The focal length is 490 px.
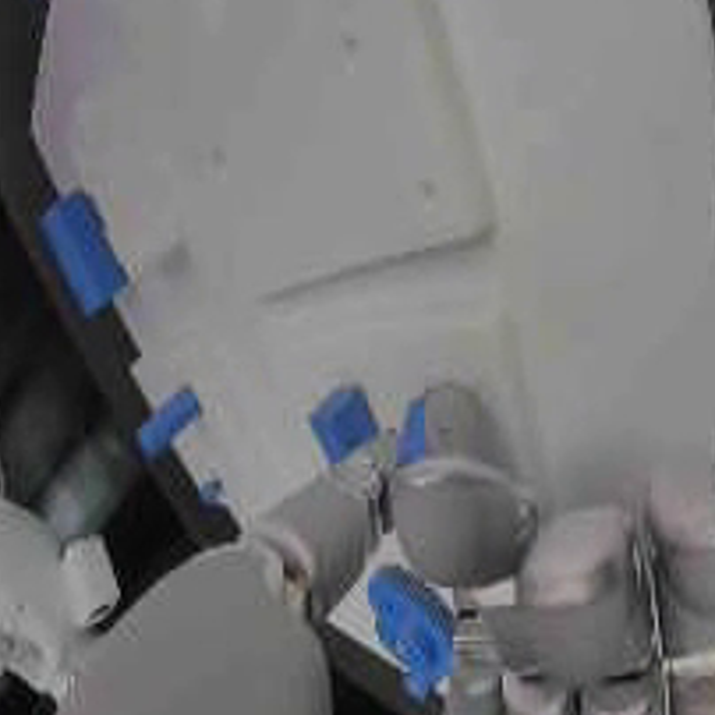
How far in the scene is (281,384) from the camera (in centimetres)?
20.2

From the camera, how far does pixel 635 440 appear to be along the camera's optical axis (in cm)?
10.1

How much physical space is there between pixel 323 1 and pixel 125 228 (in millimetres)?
175

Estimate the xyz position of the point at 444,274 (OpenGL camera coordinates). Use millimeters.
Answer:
(21, 17, -122)

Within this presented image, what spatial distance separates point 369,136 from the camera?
0.108m

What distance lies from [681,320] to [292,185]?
100mm

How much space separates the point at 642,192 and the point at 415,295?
0.063 meters

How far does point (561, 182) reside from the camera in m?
0.092

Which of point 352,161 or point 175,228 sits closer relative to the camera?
point 352,161

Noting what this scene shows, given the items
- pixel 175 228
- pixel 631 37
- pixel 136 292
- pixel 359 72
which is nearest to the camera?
pixel 631 37

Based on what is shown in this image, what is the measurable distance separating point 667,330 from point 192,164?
15.2cm

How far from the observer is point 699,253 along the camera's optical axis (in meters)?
0.077

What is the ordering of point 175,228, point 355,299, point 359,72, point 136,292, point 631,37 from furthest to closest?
1. point 136,292
2. point 175,228
3. point 355,299
4. point 359,72
5. point 631,37

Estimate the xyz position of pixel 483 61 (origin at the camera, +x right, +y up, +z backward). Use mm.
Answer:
(23, 49, -93)

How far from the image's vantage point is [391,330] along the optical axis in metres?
0.133

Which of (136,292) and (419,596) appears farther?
(136,292)

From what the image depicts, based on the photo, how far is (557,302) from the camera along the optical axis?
10.3 centimetres

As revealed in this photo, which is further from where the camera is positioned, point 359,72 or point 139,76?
point 139,76

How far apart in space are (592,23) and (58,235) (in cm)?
28.3

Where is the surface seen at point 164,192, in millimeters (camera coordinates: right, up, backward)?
(-79, 57, -195)

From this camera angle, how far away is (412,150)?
0.335 ft

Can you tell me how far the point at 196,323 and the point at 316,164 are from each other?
13.7cm

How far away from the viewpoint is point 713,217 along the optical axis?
2.85 inches
